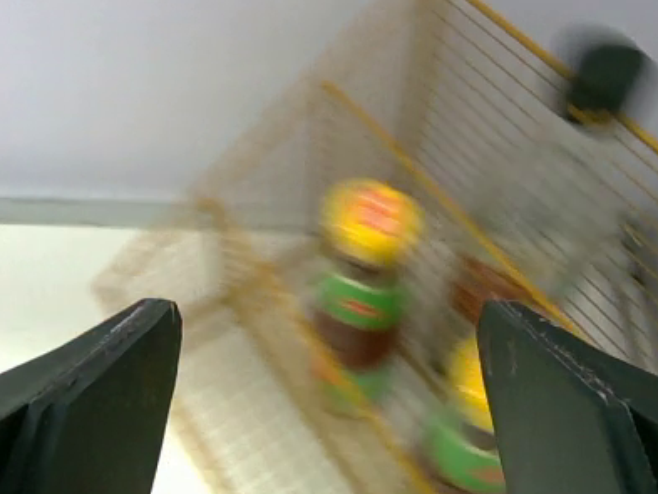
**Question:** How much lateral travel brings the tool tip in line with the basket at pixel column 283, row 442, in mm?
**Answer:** Left by 28mm

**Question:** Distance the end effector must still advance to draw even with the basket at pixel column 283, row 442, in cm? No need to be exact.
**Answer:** Approx. 9cm

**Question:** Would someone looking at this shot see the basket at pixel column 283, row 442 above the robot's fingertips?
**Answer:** No

